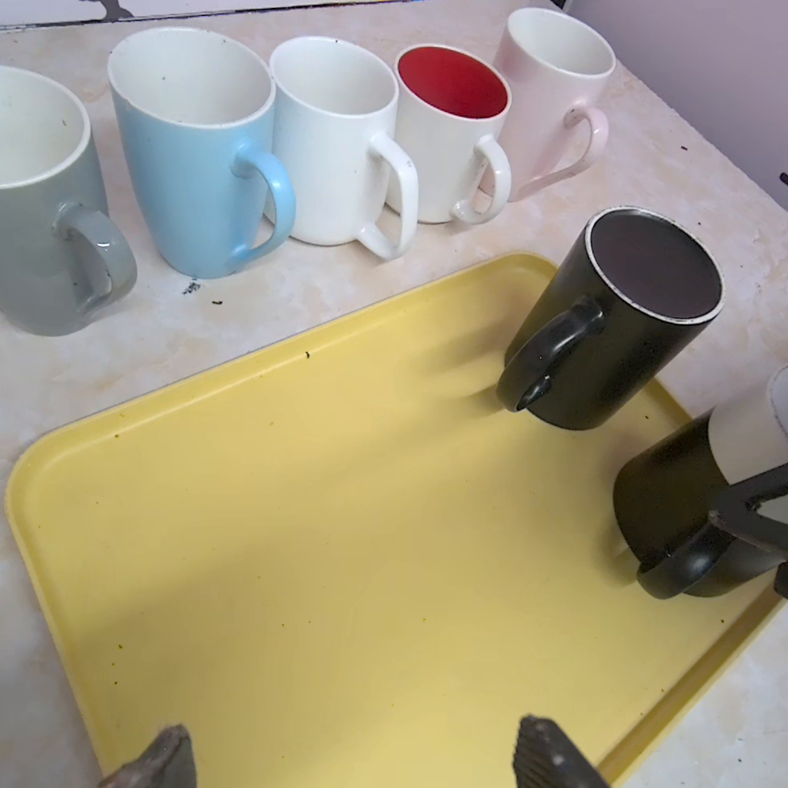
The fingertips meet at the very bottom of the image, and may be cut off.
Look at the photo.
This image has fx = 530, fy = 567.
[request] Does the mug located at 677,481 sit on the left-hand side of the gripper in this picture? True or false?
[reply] False.
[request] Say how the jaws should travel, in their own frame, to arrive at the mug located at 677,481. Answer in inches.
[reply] right: 6.7, down: 1.9, forward: 7.2
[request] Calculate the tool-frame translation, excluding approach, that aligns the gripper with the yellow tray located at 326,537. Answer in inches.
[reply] left: 0.5, down: 2.9
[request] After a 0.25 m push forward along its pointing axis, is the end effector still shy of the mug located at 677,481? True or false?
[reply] False.
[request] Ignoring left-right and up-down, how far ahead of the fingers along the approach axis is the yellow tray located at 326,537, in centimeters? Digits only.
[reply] 16.8
